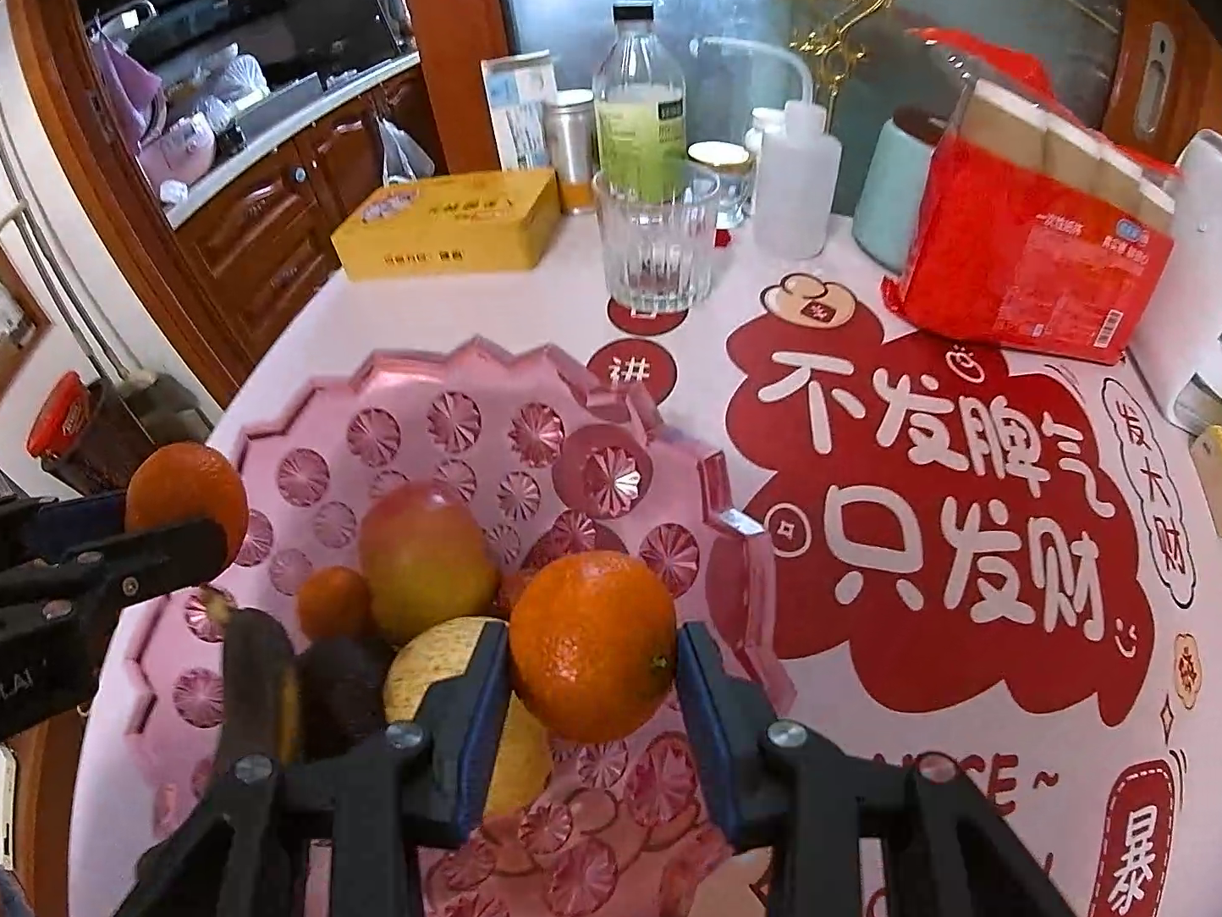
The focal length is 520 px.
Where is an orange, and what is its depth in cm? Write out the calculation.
Pixel: (593, 622)
Edges: (509, 647), (674, 647)
Size in pixels = 674 - 509 = 165 px
True size ~ 3.6 cm
Distance = focal length * true size / size in pixels = 520 * 3.6 / 165 = 11.3 cm
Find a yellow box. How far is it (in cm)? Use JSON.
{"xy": [495, 221], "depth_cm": 33.9}
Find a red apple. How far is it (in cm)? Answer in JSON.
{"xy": [429, 569], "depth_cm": 18.3}
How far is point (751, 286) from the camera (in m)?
0.35
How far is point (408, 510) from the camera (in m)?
0.19
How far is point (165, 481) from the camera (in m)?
0.12
